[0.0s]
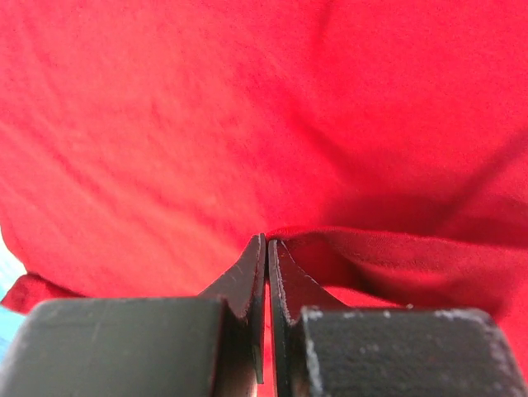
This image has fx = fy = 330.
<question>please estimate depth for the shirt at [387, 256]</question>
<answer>Roughly 180 millimeters.</answer>
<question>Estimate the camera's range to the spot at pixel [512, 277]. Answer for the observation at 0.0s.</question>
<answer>The depth is 160 millimeters.</answer>
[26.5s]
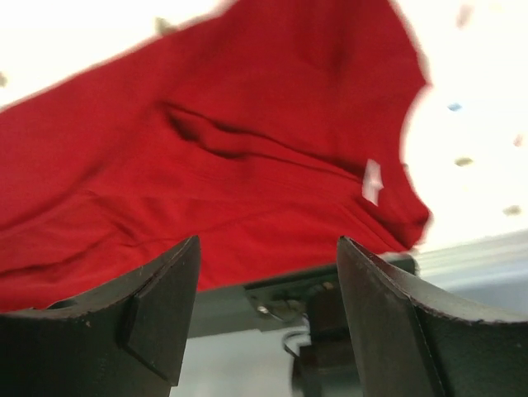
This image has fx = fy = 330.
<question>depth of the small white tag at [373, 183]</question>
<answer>Approximately 284 millimeters.</answer>
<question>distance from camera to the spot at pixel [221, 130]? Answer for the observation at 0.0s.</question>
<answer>Estimated at 199 millimeters.</answer>
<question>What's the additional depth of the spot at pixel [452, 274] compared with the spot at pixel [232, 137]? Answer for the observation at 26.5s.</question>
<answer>Approximately 126 millimeters.</answer>
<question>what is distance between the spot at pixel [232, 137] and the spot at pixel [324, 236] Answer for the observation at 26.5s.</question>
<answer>Roughly 141 millimeters in a straight line.</answer>
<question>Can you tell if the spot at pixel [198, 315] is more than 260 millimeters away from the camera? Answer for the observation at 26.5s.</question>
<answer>Yes</answer>
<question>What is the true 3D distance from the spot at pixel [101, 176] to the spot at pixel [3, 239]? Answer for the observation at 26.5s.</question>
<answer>Around 158 millimeters.</answer>
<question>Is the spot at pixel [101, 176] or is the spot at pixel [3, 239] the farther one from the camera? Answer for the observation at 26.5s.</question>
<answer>The farther one is the spot at pixel [3, 239].</answer>
